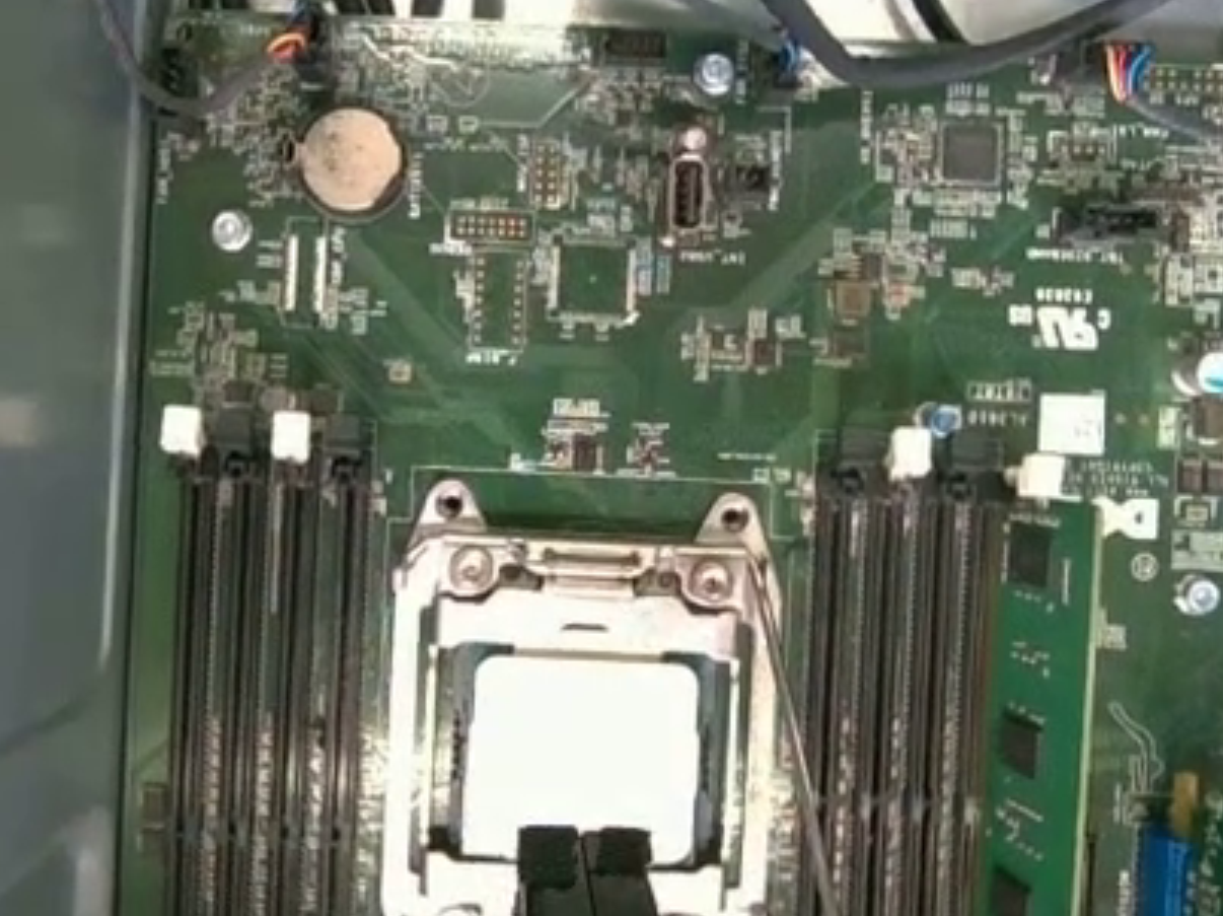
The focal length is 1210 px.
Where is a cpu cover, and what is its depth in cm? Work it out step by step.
Location: (570, 570)
Edge pixels: (392, 716), (778, 733)
Span in pixels = sqrt((778 - 392)^2 + (733 - 716)^2) = 386 px
True span ≈ 7.6 cm
Depth = focal length * true span / span in pixels = 1210 * 7.6 / 386 = 23.8 cm
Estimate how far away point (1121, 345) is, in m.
0.238
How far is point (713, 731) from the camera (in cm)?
23.4
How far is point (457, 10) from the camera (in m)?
0.255
